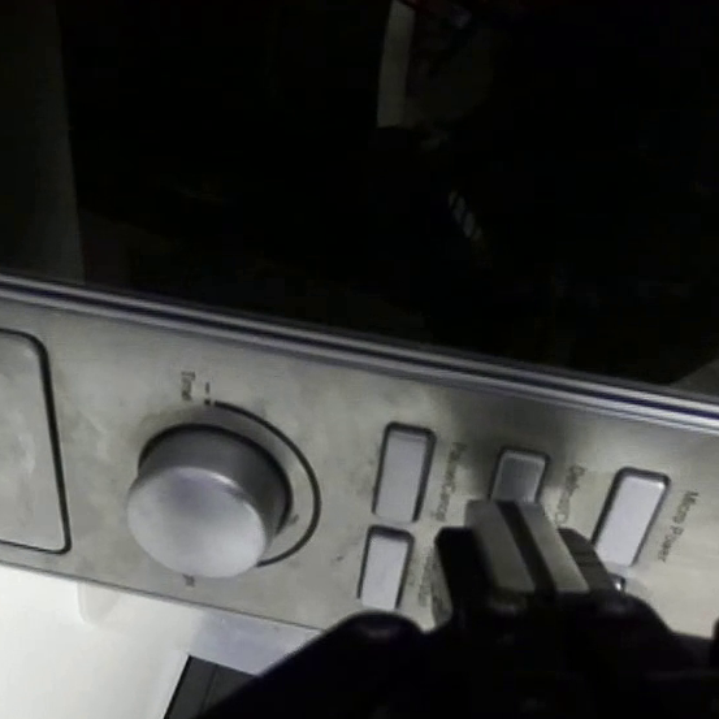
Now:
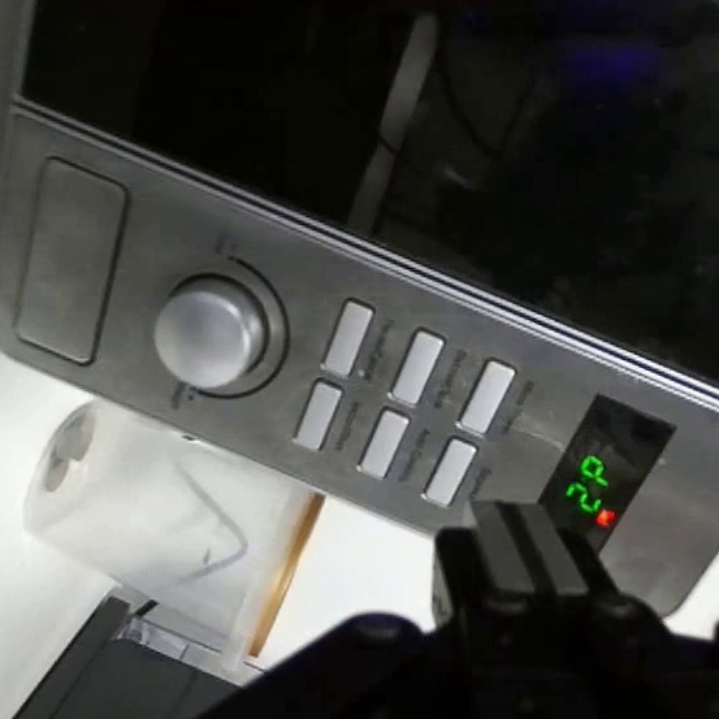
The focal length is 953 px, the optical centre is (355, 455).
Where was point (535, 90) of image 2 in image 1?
[628, 68]
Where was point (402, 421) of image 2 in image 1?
hidden
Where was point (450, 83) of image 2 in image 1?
[477, 89]
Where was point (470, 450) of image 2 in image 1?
hidden
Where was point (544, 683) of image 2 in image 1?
on the gripper
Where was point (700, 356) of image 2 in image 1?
out of view
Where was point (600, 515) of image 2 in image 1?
out of view
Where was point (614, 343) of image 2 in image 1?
out of view
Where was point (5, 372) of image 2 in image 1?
out of view
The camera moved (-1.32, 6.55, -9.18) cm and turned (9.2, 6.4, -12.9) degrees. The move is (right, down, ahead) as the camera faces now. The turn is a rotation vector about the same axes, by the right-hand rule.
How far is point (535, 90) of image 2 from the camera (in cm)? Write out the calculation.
Match in image 1: (628, 68)
Lens distortion: small
Without the rotation = (628, 68) rotated by (-9.2, -6.4, 12.9) degrees = (564, 297)
Disparity in y = 297 − 90 = 207 px
Pixels from centre = 297 − 455 = -158 px
Depth = (focal length × move down − pixels from centre × move ahead) / disparity = (953 × 6.55 − (-158) × (-9.18)) / 207 = (6242.15 − 1450.44) / 207 = 4791.71 / 207 = 23.1 cm
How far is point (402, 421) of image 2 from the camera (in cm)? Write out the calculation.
Match in image 1: hidden, so can't triangulate
Depth ≈ 27.8 cm
